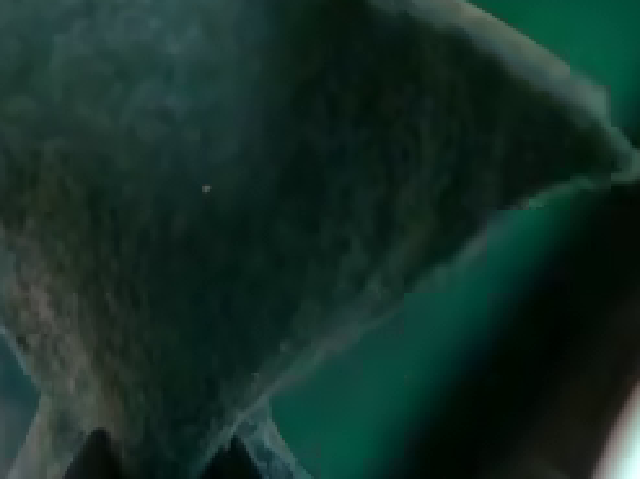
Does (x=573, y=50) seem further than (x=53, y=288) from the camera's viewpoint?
Yes

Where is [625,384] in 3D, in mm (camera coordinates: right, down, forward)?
(74, 35, 228)

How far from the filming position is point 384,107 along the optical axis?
0.328ft

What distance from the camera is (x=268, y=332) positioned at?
9.5cm

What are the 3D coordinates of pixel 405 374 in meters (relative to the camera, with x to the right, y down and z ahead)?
(0.020, 0.033, 0.221)

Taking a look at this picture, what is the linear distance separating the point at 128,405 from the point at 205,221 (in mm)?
22

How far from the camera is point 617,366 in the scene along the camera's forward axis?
0.746 feet

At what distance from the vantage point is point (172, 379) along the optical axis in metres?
0.091

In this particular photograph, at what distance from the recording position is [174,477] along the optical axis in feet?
0.282

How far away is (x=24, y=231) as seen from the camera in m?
0.092

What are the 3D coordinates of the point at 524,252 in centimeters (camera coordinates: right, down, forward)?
(4.8, 0.3, 21.8)

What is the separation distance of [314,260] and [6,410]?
0.140 meters

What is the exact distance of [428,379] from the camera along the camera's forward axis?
0.222 m

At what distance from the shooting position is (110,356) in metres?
0.090

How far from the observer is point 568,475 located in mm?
232

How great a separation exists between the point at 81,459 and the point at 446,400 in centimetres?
15.3

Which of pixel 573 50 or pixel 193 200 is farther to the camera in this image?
pixel 573 50

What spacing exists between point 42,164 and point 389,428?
5.90 inches
